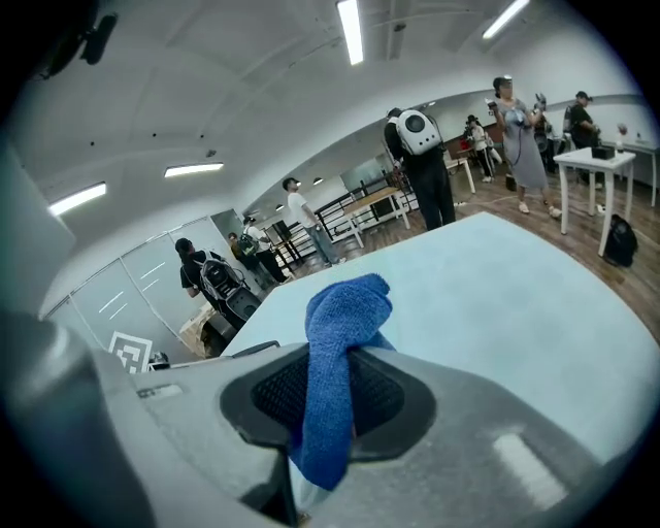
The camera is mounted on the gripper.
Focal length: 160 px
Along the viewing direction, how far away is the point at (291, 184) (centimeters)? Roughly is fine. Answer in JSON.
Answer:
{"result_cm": 229}
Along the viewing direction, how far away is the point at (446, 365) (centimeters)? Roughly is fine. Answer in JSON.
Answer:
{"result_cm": 19}
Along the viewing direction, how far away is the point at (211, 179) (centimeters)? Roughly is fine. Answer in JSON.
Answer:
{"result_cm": 314}
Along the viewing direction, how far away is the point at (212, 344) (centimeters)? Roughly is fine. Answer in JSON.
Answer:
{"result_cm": 197}
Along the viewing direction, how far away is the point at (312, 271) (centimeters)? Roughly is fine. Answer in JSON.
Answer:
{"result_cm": 308}
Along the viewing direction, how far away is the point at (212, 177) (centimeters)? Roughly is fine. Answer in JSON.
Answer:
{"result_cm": 315}
